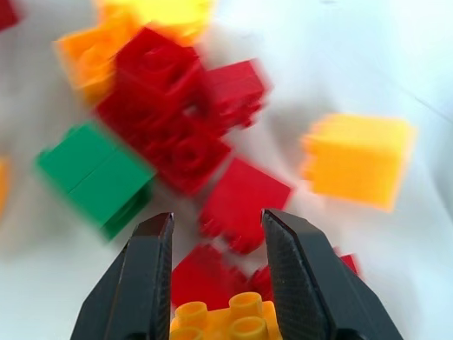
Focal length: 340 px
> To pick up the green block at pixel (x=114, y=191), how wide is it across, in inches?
Approximately 1.2in.
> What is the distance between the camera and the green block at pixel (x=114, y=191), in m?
0.135m, roughly.
